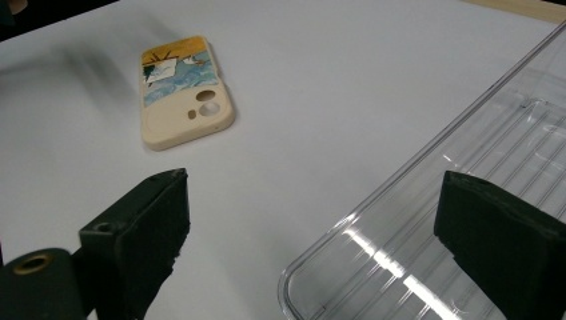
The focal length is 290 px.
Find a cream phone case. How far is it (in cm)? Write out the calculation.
Position in the image: (187, 111)
Edges: (142, 104), (218, 78)
Size in the image = sqrt((218 - 142)^2 + (104 - 78)^2) = 80 px
Real size ≈ 7.5 cm
Depth = focal length * real size / size in the image = 290 * 7.5 / 80 = 27.2 cm
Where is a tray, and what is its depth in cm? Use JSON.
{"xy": [378, 271], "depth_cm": 15.8}
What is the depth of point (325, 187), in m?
0.195
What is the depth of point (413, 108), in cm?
22.8
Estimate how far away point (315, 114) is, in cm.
23.9
